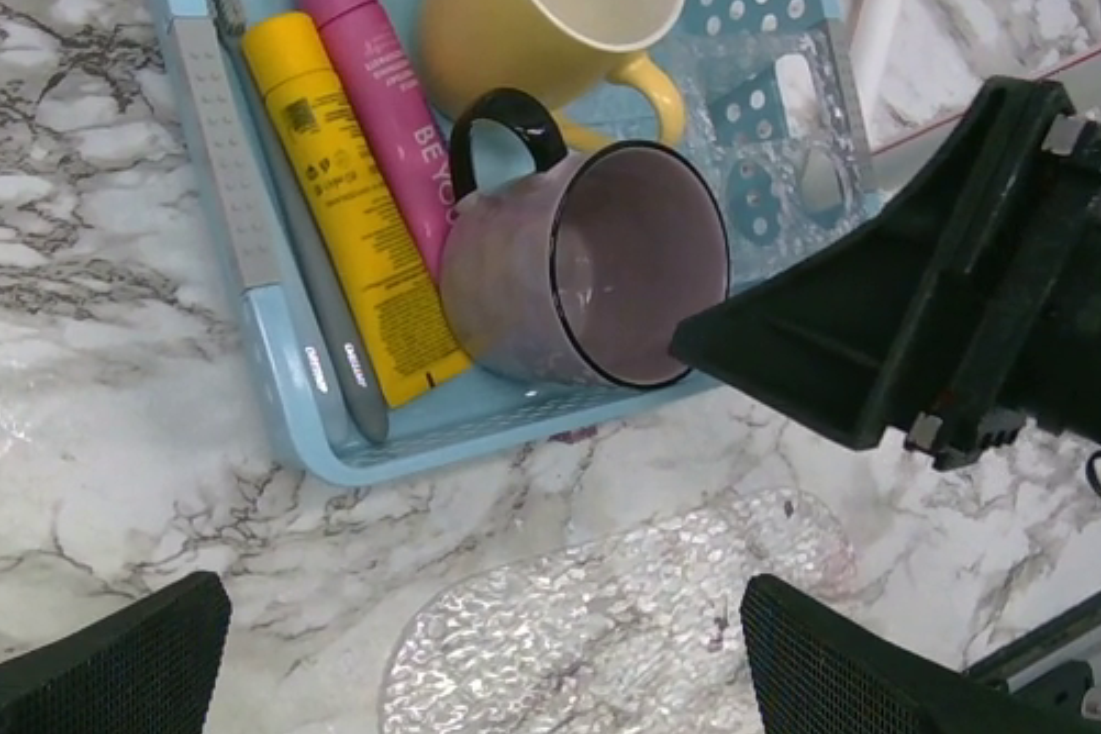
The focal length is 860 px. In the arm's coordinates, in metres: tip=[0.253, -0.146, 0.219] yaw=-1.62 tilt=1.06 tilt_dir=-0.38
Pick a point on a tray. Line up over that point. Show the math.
Tray: pixel (223, 132)
Spot straight below the gripper: (228, 580)
Gap right in the picture ≈ -0.024 m
Gap up in the picture ≈ 0.131 m
Picture right, in the arm's axes = (cos(yaw), sin(yaw)) = (cos(-1.62), sin(-1.62)) = (-0.049, -0.999)
Picture up, in the arm's axes = (-sin(yaw), cos(yaw)) = (0.999, -0.049)
Move = gap right × picture right + gap up × picture up = -0.024 × (-0.049, -0.999) + 0.131 × (0.999, -0.049) = (0.132, 0.018) m
New position = tip + move = (0.253, -0.146) + (0.132, 0.018) = (0.385, -0.128) m
Distance to move = √(0.132² + 0.018²) = 0.133 m
Lined up before the move (within 0.02 m)? 0.133 ≥ 0.02, so no
